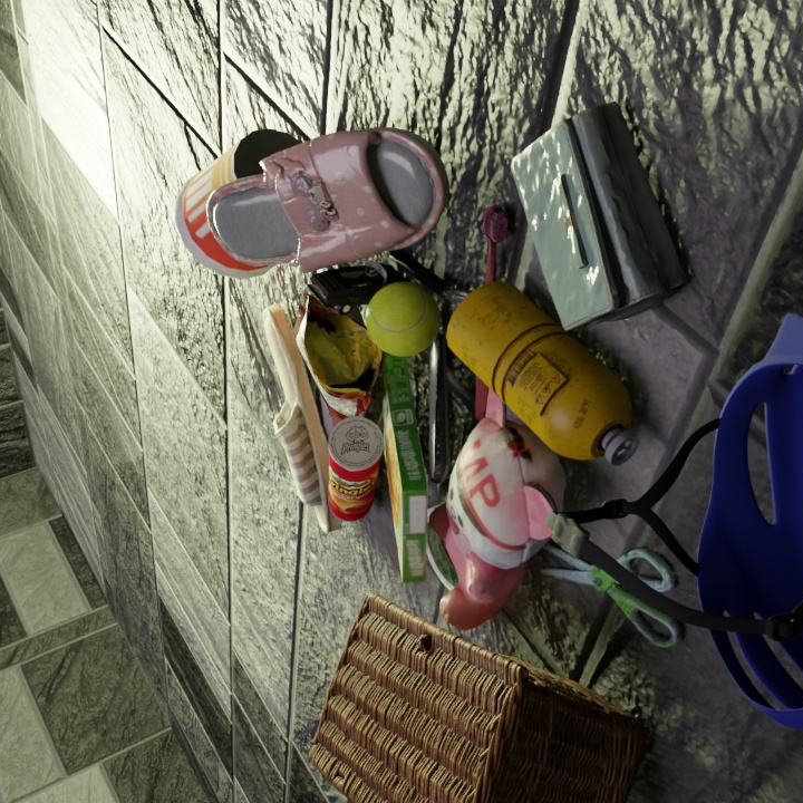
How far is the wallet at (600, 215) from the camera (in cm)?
66.5
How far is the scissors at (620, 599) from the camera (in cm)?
81.7
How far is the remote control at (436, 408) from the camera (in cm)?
87.9
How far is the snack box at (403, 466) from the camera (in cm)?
94.0
